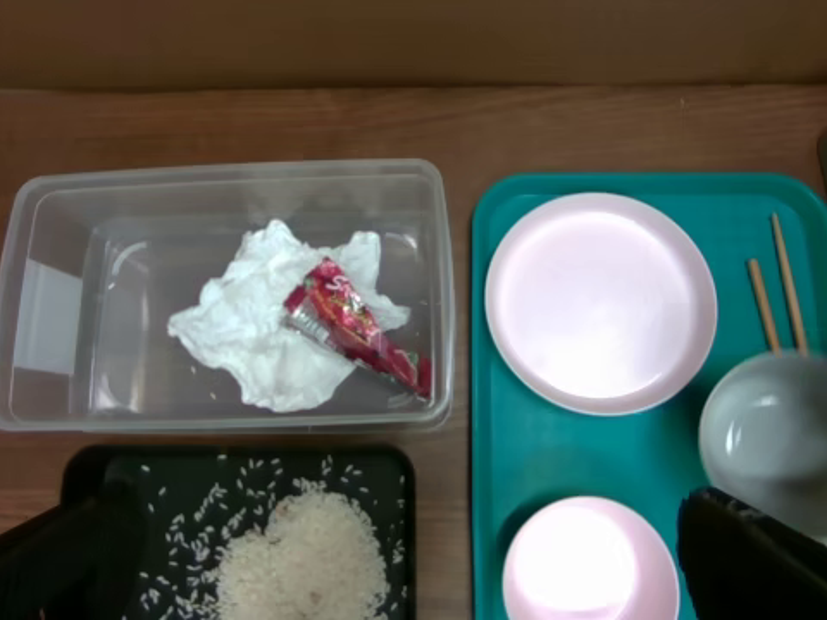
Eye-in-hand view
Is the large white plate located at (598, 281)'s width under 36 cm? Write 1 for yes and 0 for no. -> 1
